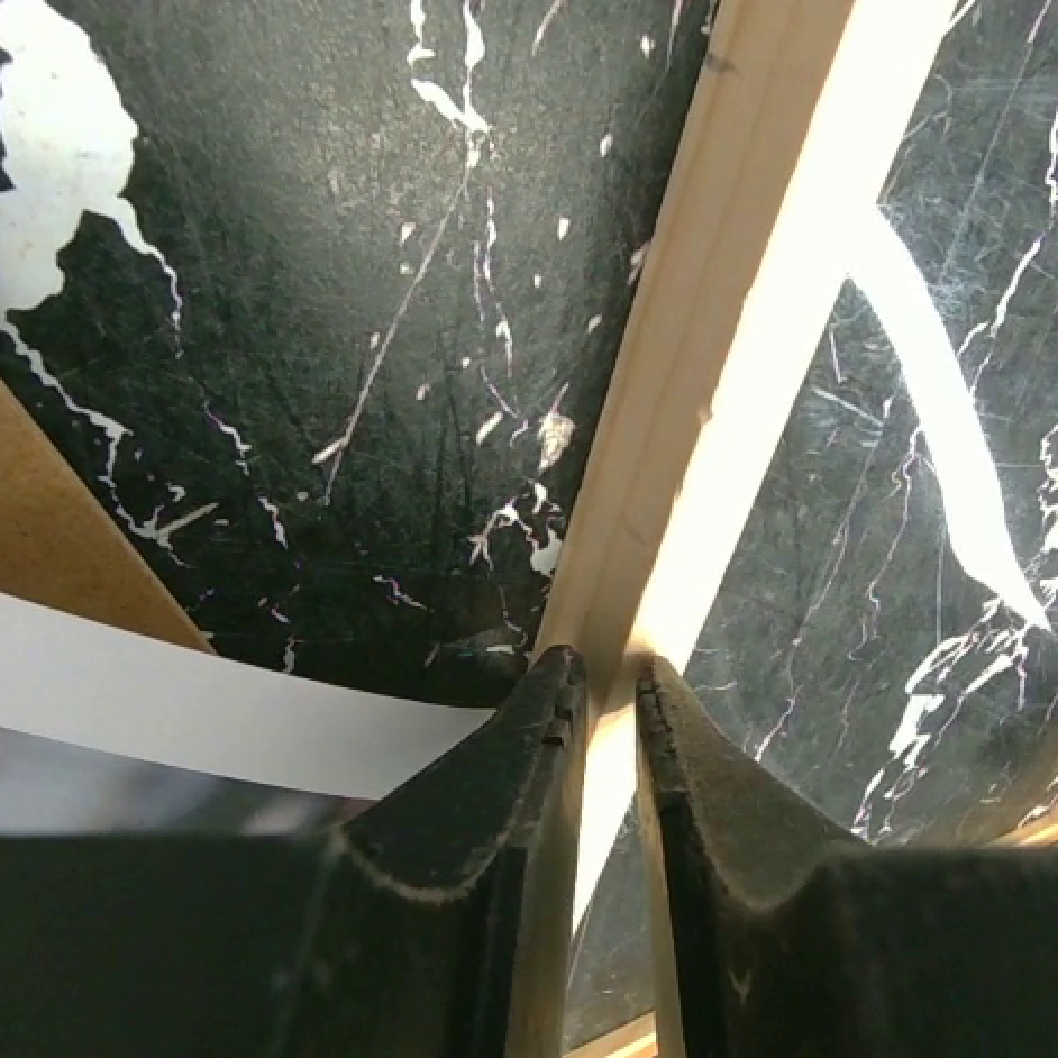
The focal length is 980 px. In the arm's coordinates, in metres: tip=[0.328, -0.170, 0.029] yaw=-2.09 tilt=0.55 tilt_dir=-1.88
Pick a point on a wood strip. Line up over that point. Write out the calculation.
Wood strip: pixel (818, 61)
Spot straight below the gripper: (581, 633)
Error right in the image: about 0.026 m
Error up in the image: about 0.084 m
Image right, in the arm's axes = (cos(yaw), sin(yaw)) = (cos(-2.09), sin(-2.09)) = (-0.496, -0.868)
Image up, in the arm's axes = (-sin(yaw), cos(yaw)) = (0.868, -0.496)
Move = error right * image right + error up * image up = 0.026 * (-0.496, -0.868) + 0.084 * (0.868, -0.496) = (0.060, -0.064) m
Goal = tip + move = (0.328, -0.170) + (0.060, -0.064) = (0.388, -0.234) m
Distance to move = sqrt(0.060^2 + (-0.064)^2) = 0.088 m
Lined up to begin with (within 0.02 m)? 0.088 >= 0.02, so no
